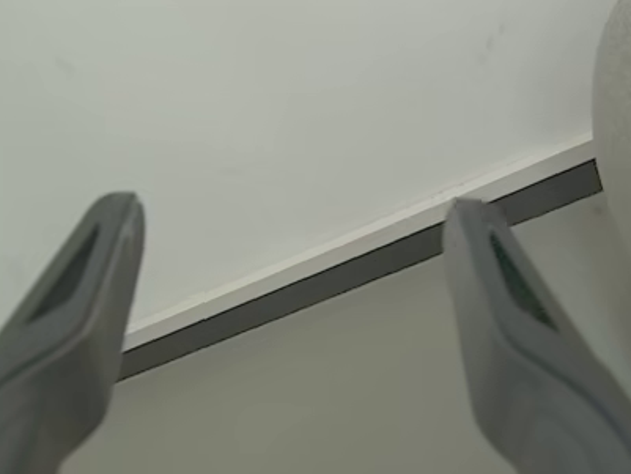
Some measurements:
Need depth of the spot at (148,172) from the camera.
0.777 meters

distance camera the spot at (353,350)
0.812 meters

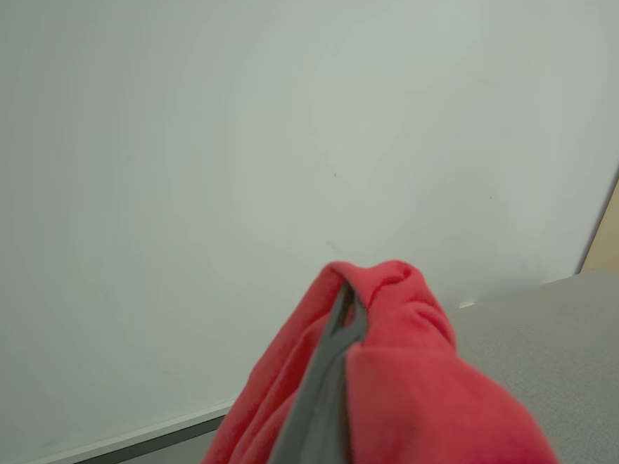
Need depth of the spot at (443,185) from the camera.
0.856 meters

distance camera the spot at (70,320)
0.595 meters

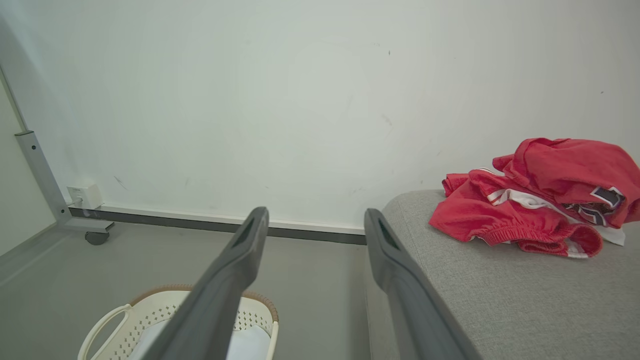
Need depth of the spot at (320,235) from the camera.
0.860 meters

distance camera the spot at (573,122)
0.604 meters

